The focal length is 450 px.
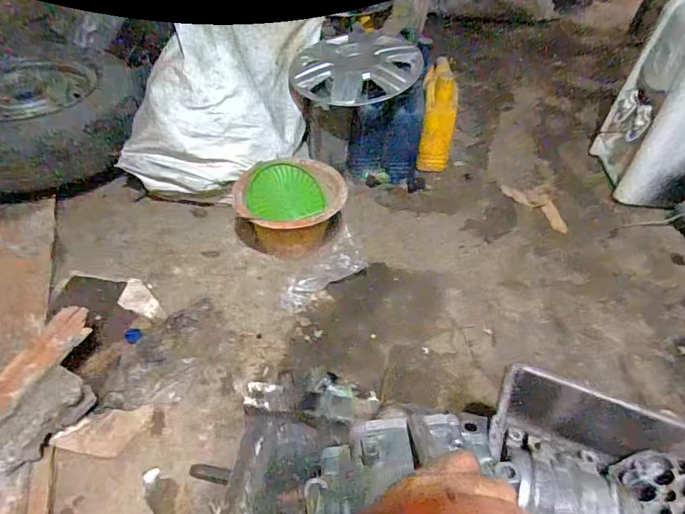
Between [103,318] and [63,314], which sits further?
[103,318]

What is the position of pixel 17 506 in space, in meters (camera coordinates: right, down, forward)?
(-0.491, 0.378, 0.685)

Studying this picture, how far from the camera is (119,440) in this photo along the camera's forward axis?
2.571 feet

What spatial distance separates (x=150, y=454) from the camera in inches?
30.66

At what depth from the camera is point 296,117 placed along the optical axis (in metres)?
1.228

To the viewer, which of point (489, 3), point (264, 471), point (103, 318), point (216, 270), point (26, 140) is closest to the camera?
point (264, 471)

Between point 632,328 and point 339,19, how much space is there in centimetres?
114.4

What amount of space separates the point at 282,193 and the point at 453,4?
1.480 meters

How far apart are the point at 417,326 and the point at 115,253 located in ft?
2.392

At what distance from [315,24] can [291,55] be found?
0.169 m

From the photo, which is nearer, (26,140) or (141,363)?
(141,363)

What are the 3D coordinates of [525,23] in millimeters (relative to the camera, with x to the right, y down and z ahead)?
(820, -1048, 2035)

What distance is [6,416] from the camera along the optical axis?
0.703 metres

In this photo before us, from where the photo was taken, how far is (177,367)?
88.2 centimetres

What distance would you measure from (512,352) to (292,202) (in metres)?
0.592

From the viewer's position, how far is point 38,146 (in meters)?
1.201

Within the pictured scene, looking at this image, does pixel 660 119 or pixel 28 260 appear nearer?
pixel 28 260

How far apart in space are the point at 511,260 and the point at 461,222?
0.558ft

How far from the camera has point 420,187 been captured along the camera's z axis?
133.7 centimetres

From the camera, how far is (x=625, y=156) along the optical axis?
1.290m

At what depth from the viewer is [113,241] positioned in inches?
43.61

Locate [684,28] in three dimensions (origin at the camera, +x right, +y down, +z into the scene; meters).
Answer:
(0.807, -0.539, 1.071)

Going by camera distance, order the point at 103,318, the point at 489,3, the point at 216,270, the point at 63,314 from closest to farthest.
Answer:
the point at 63,314, the point at 103,318, the point at 216,270, the point at 489,3
